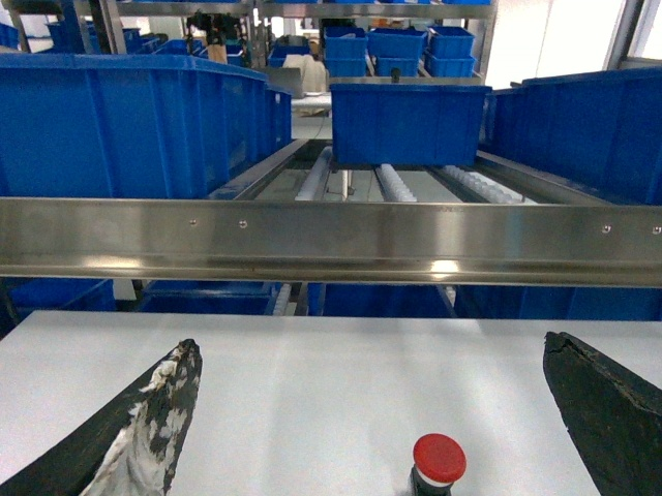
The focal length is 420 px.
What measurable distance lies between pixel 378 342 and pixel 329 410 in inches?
4.79

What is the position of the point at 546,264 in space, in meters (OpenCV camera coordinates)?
(0.241, 0.009, 0.491)

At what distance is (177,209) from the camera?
0.462 meters

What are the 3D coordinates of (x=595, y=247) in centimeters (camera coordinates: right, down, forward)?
(29.3, -1.0, 48.2)

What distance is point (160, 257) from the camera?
0.487m

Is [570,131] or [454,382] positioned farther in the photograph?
[570,131]

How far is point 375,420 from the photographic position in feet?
1.386

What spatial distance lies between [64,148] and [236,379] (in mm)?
320

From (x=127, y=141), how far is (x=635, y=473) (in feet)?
1.648

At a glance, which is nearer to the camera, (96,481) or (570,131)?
(96,481)

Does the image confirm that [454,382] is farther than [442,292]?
No

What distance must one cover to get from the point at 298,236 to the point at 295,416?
194mm

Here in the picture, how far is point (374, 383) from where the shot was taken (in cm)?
46.5

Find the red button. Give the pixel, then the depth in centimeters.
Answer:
[438,465], 30.0 centimeters

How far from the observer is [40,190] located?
47.9 cm

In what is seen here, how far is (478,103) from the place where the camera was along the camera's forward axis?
0.896m

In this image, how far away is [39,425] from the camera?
41.2cm

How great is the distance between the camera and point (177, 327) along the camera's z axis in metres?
0.545
